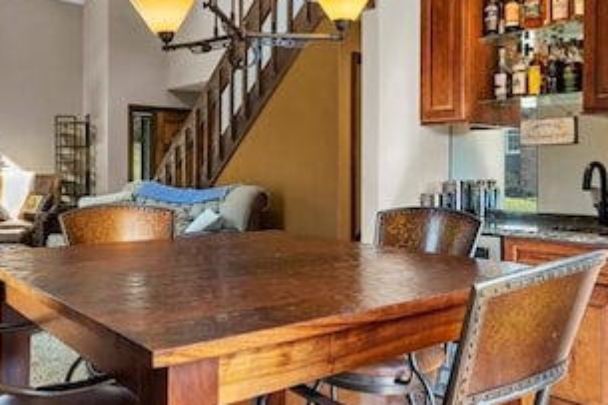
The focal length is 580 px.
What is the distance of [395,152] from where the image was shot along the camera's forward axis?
141 inches

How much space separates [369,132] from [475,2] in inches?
37.0

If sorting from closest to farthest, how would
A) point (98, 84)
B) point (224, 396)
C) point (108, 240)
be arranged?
point (224, 396)
point (108, 240)
point (98, 84)

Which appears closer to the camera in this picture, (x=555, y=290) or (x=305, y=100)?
(x=555, y=290)

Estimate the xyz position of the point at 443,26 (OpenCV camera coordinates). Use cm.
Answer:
(79, -103, 346)

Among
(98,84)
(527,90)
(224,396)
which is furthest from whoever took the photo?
(98,84)

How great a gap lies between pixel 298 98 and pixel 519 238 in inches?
123

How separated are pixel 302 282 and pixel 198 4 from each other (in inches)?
291

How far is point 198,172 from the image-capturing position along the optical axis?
270 inches

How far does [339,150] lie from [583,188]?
88.2 inches

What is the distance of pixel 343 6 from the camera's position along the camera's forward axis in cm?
221

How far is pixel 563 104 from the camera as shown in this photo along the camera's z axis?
3266mm

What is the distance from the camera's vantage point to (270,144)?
5933mm

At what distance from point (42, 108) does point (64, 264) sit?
307 inches

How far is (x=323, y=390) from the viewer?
9.67ft

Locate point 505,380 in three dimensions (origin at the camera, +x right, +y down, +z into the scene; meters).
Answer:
(0.35, 0.31, 1.11)

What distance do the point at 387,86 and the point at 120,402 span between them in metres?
2.57

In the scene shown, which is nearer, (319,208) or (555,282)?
(555,282)

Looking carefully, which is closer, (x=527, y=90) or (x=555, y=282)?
(x=555, y=282)

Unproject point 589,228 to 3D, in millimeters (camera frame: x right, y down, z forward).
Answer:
(1387, 119, 3073)

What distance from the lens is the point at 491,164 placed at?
145 inches

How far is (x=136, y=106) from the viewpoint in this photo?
27.2 ft

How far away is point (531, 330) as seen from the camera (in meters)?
1.12
